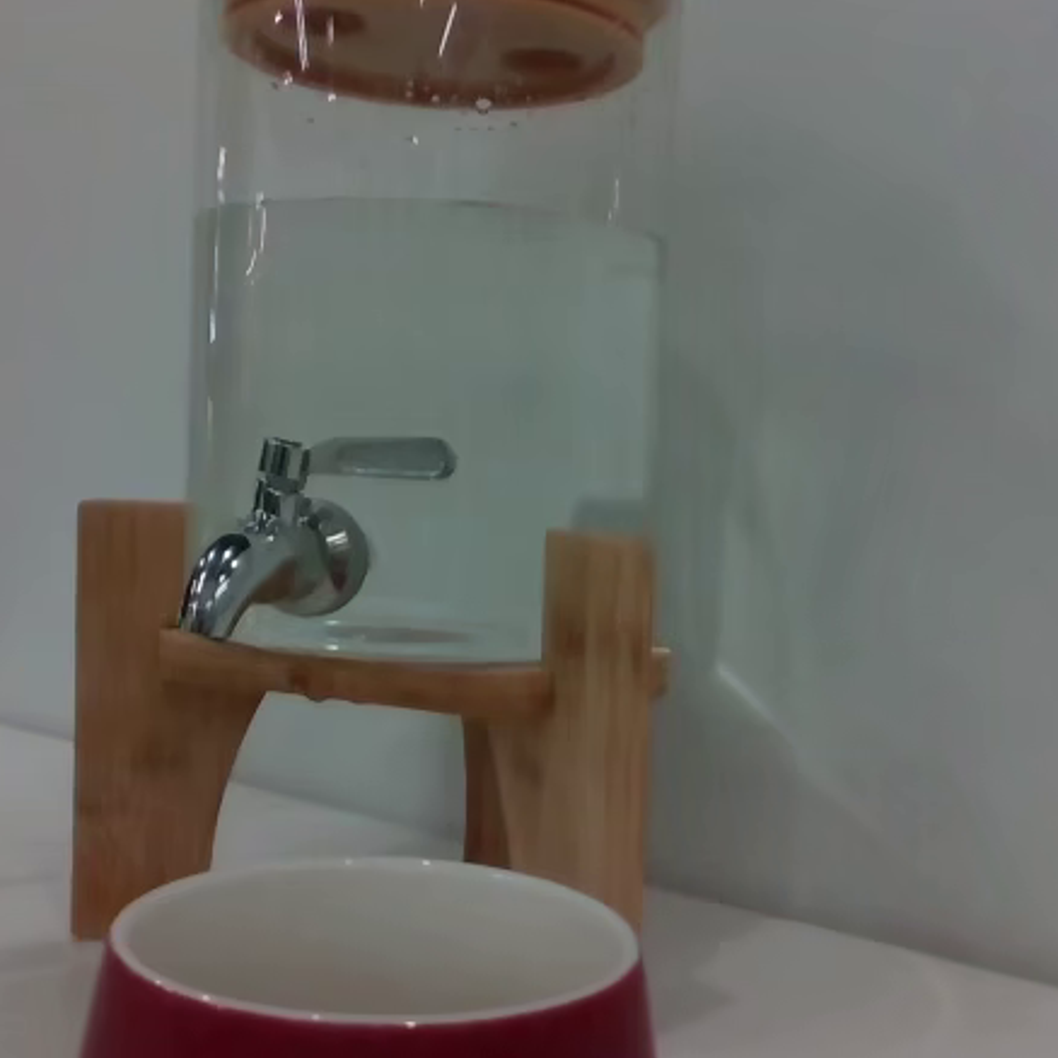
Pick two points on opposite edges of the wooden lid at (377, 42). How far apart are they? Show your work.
Actual span ~ 12.3 cm
Opposite edges: (230, 42), (643, 42)
Span in pixels = 643 - 230 = 413 px
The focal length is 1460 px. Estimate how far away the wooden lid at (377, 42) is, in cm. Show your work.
Distance from the camera = focal length * actual span / span in pixels = 1460 * 12.3 / 413 = 43.5 cm
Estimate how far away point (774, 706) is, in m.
0.55
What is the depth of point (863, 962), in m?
0.51
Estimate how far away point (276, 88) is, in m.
0.43
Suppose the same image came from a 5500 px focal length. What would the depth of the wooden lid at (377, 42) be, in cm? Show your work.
Distance from the camera = focal length * actual span / span in pixels = 5500 * 12.3 / 413 = 163.8 cm
